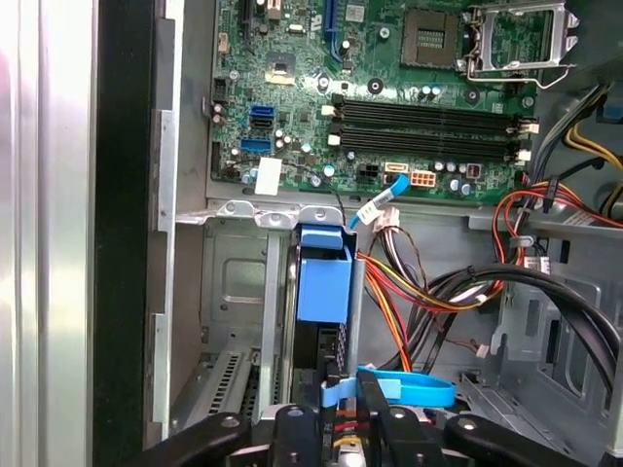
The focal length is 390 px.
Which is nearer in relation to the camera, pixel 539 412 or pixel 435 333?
pixel 539 412

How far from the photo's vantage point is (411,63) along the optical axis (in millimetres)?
287

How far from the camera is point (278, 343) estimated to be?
16.9 cm

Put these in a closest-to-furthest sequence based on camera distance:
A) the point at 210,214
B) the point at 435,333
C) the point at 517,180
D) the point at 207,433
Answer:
the point at 207,433
the point at 210,214
the point at 517,180
the point at 435,333

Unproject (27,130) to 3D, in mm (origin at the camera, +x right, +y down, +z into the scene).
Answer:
(-98, -37, 131)

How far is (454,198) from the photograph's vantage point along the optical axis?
0.992 ft

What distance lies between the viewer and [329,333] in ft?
0.541

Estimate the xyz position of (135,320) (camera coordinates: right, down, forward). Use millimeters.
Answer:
(-65, 30, 142)

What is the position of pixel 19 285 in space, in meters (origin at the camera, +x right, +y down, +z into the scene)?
(-0.104, 0.017, 0.136)

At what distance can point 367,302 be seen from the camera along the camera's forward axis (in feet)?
1.054

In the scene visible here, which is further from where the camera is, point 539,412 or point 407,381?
point 539,412

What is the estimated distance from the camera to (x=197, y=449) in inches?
3.46

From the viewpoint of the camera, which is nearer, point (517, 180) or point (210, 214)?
point (210, 214)

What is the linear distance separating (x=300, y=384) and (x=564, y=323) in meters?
0.257

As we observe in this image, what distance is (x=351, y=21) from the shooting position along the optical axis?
28.5cm

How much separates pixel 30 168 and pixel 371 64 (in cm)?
23.6

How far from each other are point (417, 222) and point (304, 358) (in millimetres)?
182

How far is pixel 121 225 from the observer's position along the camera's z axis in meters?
0.138

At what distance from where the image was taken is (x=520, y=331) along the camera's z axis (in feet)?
0.880

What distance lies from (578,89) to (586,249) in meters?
0.142

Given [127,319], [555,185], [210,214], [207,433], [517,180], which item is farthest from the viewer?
[517,180]

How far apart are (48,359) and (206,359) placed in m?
0.169

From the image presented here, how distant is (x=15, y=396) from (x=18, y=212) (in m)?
0.068
